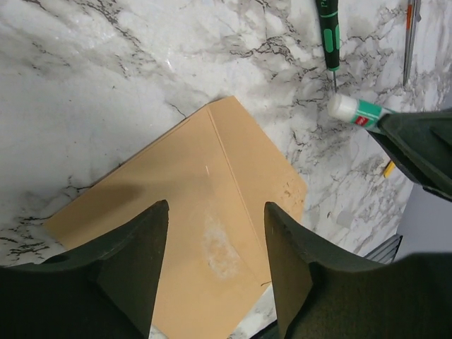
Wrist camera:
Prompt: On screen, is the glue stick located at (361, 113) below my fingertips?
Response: No.

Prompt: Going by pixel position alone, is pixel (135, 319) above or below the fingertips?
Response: Below.

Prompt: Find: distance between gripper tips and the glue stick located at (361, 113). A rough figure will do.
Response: 5 inches.

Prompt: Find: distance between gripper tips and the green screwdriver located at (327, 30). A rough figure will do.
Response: 7 inches.

